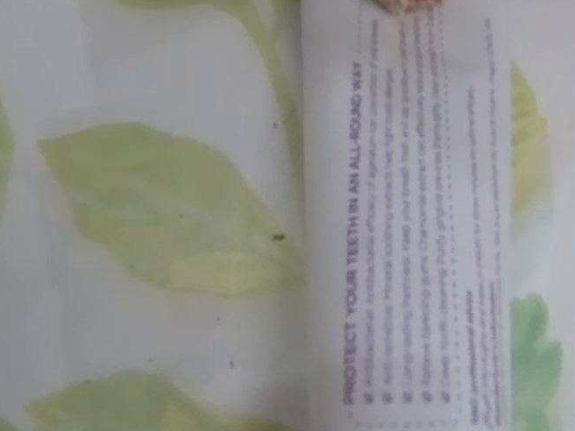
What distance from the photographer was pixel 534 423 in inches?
3.99

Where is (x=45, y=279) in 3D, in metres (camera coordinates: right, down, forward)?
(-0.039, 0.010, 0.111)

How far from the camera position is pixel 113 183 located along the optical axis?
0.115 meters

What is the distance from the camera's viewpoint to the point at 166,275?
0.110 metres

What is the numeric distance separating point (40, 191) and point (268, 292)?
4.2 centimetres

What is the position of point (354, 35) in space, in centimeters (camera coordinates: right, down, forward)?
(1.3, -3.2, 11.0)

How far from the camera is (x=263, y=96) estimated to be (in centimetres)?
11.8

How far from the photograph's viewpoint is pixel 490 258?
9.3 centimetres

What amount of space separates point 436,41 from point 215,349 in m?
0.066

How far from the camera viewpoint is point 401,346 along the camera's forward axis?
3.40 inches

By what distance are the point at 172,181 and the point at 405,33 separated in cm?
5.0

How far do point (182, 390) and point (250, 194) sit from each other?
0.034m

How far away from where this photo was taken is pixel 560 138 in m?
0.115

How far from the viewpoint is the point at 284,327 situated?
10.7 centimetres

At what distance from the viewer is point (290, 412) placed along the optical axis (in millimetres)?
104

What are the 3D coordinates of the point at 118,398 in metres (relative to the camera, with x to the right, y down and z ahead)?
(-0.026, 0.028, 0.106)
